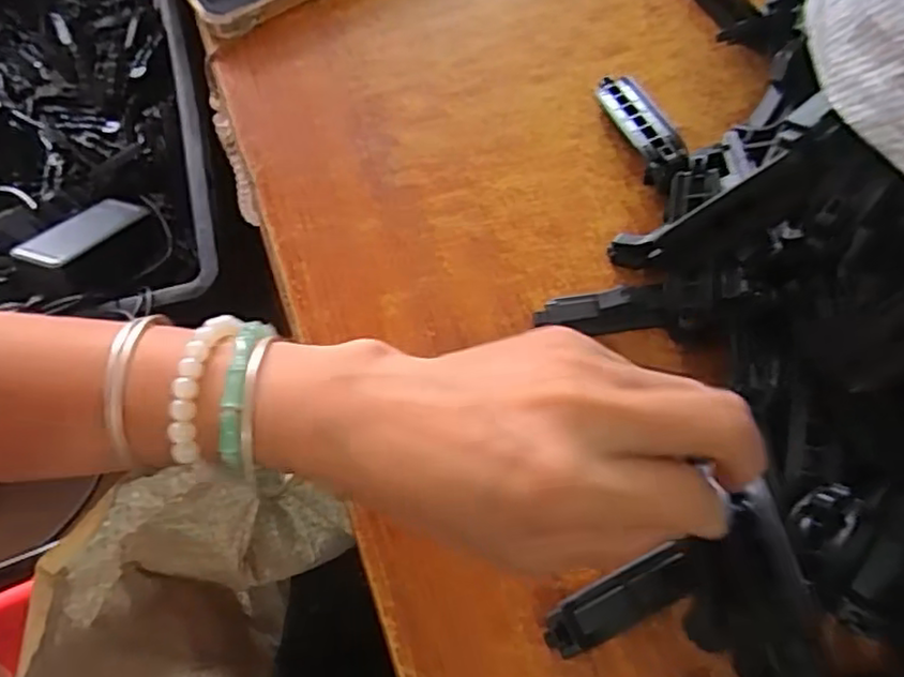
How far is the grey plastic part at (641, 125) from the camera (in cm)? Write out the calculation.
Edge pixels: (603, 77), (673, 161)
True span ≈ 5.0 cm
Apparent span = √((673 − 603)² + (161 − 77)²) = 109 px
Focal length ≈ 690 px
Distance from the camera = focal length × true span / apparent span = 690 × 5.0 / 109 = 31.7 cm
